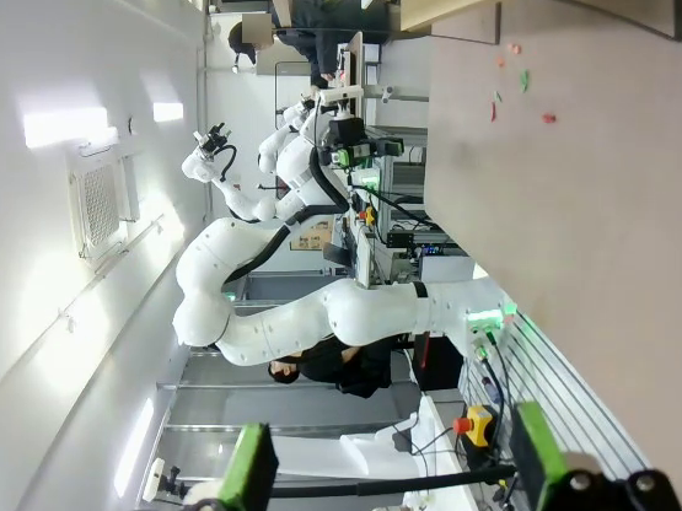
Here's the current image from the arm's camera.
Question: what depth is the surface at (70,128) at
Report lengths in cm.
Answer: roughly 221.1 cm

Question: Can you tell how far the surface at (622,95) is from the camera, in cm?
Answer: roughly 35.5 cm

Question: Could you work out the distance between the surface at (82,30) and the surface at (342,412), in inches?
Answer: roughly 136.6 in

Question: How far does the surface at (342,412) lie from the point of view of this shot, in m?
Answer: roughly 3.599 m

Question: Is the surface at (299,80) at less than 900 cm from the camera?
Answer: yes

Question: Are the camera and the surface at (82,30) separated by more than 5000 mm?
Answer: no

